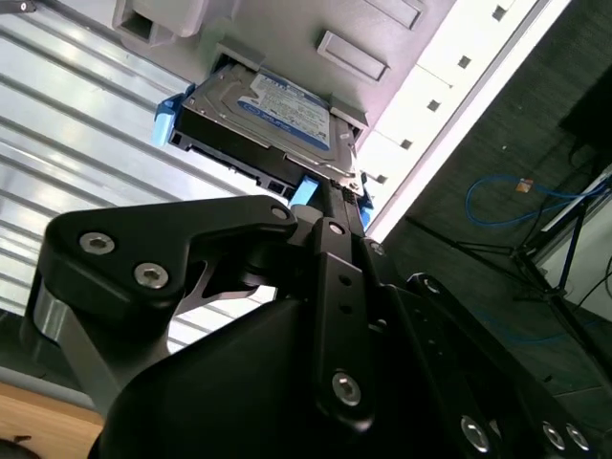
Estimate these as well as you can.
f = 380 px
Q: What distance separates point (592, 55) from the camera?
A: 102.5cm or so.
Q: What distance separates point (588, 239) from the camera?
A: 121.6cm or so.
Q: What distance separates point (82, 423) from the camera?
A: 77.8cm or so.
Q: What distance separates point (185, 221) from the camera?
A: 9.2cm or so.
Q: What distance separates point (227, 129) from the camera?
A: 18.2cm or so.
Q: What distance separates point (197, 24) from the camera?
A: 17.2cm or so.
